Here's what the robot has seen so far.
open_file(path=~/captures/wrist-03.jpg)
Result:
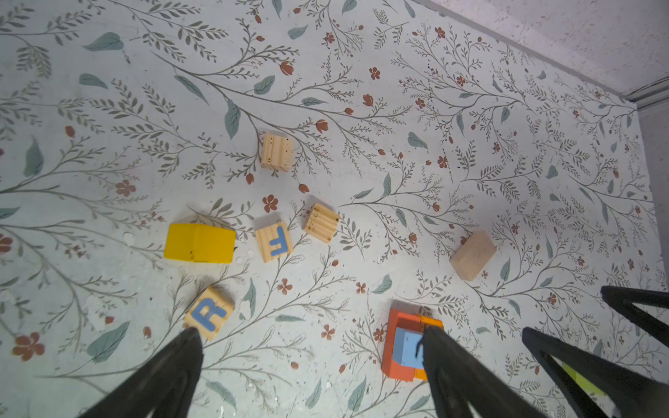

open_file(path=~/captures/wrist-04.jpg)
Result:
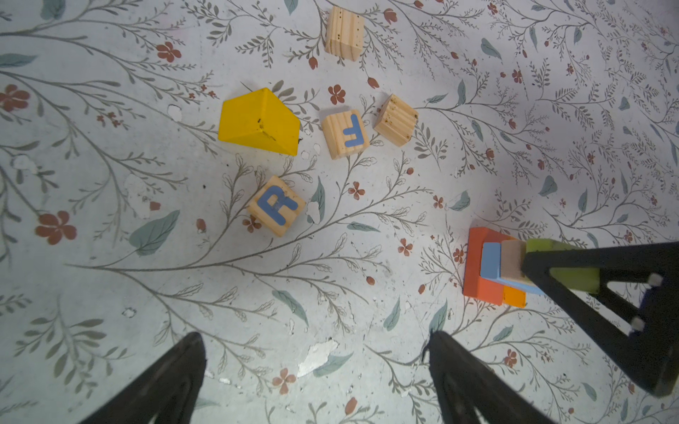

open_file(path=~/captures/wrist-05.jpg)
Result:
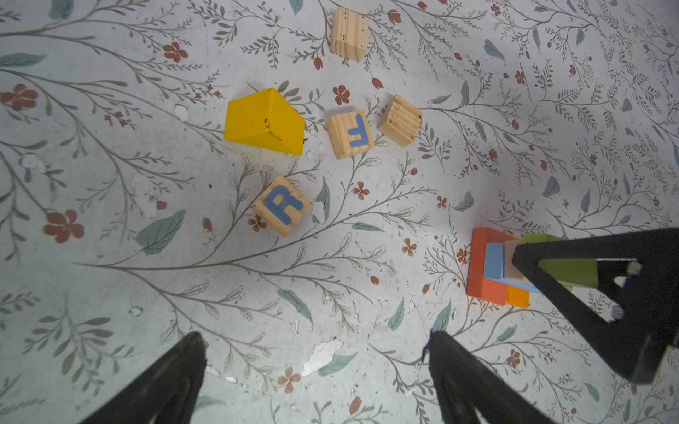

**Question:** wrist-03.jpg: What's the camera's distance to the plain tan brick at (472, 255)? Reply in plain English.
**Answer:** The z-distance from the camera to the plain tan brick at (472, 255) is 29 centimetres.

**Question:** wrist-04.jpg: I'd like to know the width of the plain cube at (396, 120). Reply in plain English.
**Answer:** Measured across, the plain cube at (396, 120) comes to 3 centimetres.

